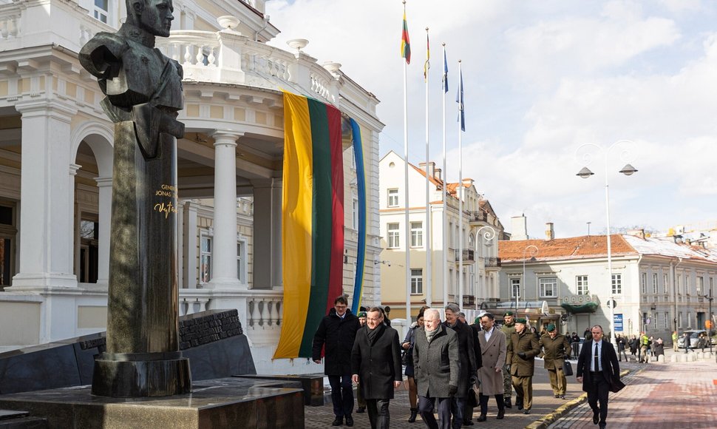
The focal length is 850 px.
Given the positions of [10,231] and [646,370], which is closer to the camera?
[10,231]

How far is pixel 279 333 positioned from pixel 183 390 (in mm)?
10203

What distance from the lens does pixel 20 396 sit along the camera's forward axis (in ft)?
25.4

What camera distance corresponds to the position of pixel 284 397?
7.94 metres

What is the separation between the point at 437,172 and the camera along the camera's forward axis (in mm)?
68500

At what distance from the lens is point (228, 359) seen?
11.9 metres

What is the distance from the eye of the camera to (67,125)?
1589 cm

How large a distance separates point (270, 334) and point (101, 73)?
34.4 ft

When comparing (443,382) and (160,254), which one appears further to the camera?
(443,382)

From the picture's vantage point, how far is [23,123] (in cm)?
1561

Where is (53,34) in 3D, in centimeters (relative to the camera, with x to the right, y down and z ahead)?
(-556, -328, 1542)

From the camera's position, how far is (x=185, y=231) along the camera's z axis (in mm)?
28359

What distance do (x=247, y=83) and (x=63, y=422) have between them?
11548mm

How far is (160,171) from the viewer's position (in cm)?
802

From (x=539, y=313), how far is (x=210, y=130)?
4950 centimetres

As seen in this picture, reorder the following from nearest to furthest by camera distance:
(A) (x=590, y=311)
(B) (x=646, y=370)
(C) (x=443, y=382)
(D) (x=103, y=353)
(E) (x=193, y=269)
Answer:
(D) (x=103, y=353)
(C) (x=443, y=382)
(E) (x=193, y=269)
(B) (x=646, y=370)
(A) (x=590, y=311)

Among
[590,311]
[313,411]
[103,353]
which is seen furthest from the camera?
[590,311]

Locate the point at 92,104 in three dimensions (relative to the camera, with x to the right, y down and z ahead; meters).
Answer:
(-5.22, -2.16, 16.62)

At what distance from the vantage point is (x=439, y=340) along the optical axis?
9.84 m

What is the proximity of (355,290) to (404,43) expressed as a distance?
48.7ft

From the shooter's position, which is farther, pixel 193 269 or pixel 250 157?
pixel 193 269

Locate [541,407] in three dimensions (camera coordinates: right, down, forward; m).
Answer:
(3.54, 3.72, 16.34)

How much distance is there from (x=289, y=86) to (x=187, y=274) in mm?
11694
